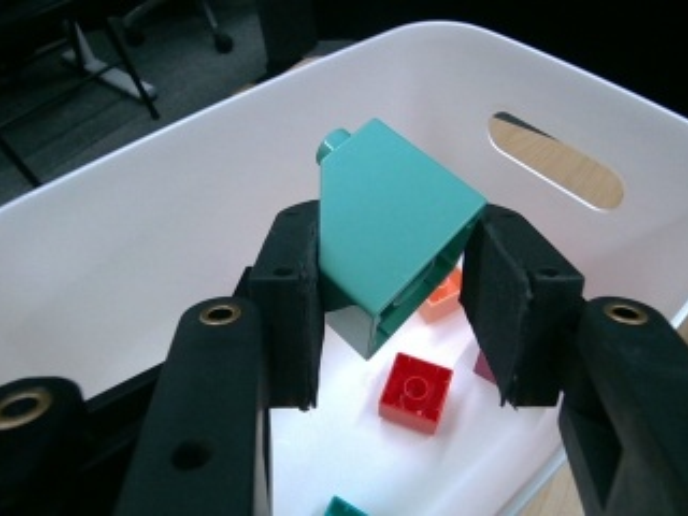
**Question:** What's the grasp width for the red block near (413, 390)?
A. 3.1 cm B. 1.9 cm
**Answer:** A. 3.1 cm

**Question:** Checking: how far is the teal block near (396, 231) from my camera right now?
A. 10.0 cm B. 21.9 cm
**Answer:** A. 10.0 cm

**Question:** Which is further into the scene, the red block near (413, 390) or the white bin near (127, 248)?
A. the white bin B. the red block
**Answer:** B. the red block

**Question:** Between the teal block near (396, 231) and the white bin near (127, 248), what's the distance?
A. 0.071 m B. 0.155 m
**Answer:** B. 0.155 m

